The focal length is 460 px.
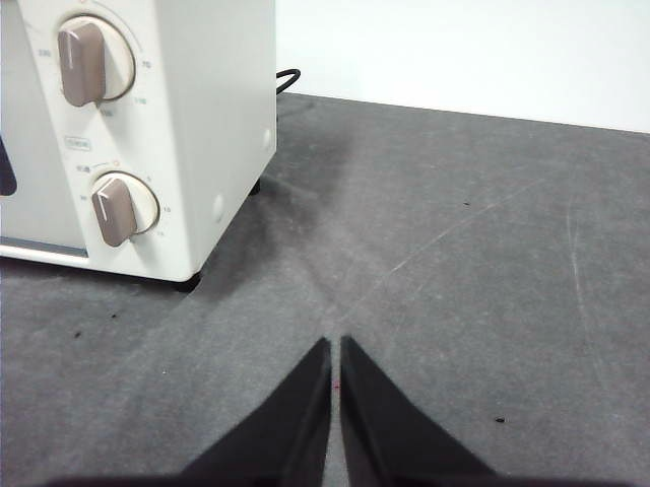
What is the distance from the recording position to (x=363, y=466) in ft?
0.286

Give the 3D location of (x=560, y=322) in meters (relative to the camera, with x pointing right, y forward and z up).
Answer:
(0.152, 0.308, -0.054)

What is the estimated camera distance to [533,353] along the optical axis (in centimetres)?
28.3

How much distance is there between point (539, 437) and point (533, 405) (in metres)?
0.020

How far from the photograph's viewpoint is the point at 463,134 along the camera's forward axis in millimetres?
593

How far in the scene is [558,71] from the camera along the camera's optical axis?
1.996ft

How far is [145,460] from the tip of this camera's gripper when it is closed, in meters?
0.142

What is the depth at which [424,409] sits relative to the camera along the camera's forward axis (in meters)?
0.243

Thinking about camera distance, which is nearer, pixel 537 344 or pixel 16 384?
pixel 16 384

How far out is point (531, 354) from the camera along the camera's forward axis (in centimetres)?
28.2

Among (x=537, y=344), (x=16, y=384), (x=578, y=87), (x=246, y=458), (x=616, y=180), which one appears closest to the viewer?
(x=246, y=458)

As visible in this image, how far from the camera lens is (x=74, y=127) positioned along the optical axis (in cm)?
22.5

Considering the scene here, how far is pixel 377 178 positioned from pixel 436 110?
0.847ft

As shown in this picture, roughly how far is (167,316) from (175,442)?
0.088 metres

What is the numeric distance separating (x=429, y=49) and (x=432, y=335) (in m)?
0.469

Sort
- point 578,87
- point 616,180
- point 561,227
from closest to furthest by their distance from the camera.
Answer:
point 561,227
point 616,180
point 578,87

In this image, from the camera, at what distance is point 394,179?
471 millimetres

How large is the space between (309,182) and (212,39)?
0.700 feet

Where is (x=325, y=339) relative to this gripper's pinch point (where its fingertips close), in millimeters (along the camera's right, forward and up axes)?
(-6, 155, -30)

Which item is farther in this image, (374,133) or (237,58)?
(374,133)

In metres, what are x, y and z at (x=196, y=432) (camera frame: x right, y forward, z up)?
(-0.066, 0.223, -0.093)

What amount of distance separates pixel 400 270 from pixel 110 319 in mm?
199

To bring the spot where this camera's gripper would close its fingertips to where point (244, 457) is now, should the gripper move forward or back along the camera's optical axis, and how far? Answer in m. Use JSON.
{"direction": "back", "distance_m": 0.053}

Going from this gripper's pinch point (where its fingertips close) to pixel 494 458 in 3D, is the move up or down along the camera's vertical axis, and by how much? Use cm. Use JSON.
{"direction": "down", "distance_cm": 7.5}

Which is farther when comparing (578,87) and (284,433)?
(578,87)

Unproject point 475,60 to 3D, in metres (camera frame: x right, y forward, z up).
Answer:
(0.192, 0.620, 0.246)

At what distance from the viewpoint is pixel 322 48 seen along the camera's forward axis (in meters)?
0.649
